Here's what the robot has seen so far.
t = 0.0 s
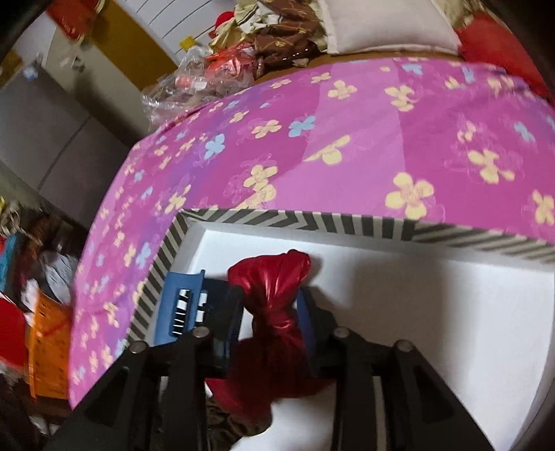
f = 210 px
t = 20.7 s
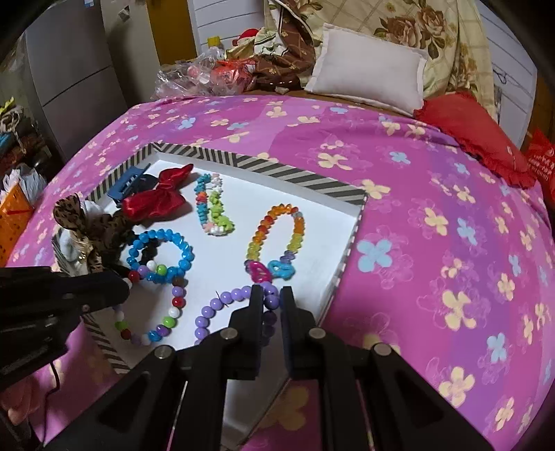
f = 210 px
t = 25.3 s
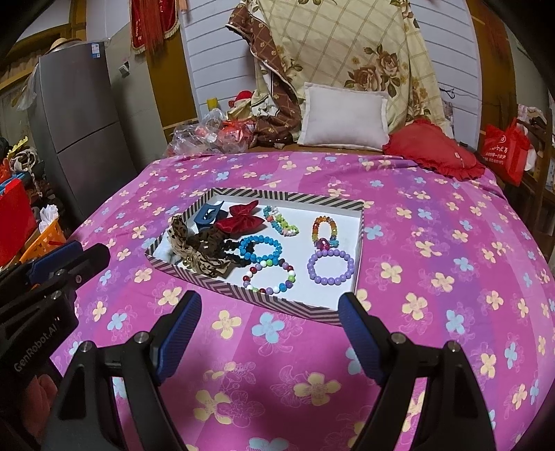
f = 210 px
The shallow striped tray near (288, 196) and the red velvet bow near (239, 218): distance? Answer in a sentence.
Going straight from the shallow striped tray near (288, 196) to the red velvet bow near (239, 218) covers 10.3 cm.

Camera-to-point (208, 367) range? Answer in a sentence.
Judging by eye, point (208, 367) is 20.2 cm from the camera.

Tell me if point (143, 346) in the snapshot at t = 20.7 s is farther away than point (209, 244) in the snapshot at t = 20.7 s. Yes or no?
No.

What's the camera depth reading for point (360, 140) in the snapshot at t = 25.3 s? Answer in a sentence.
The photo places point (360, 140) in the snapshot at t = 25.3 s at a depth of 75.2 cm.

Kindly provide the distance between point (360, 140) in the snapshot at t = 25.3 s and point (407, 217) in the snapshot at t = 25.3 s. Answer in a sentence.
The Euclidean distance from point (360, 140) in the snapshot at t = 25.3 s to point (407, 217) in the snapshot at t = 25.3 s measures 54.9 cm.

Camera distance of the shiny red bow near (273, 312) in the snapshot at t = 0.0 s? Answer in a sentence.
The camera is separated from the shiny red bow near (273, 312) in the snapshot at t = 0.0 s by 10.9 cm.

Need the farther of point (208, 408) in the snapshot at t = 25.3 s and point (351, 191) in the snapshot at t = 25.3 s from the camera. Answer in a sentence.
Of the pair point (208, 408) in the snapshot at t = 25.3 s and point (351, 191) in the snapshot at t = 25.3 s, the one farther out is point (351, 191) in the snapshot at t = 25.3 s.

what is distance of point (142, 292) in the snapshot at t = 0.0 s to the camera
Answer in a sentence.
Seen from the camera, point (142, 292) in the snapshot at t = 0.0 s lies at a depth of 15.4 cm.

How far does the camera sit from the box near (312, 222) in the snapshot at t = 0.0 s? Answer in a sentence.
The box near (312, 222) in the snapshot at t = 0.0 s appears at a camera distance of 11.7 cm.

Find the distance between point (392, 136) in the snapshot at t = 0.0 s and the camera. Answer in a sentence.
The range from the camera to point (392, 136) in the snapshot at t = 0.0 s is 14.0 cm.

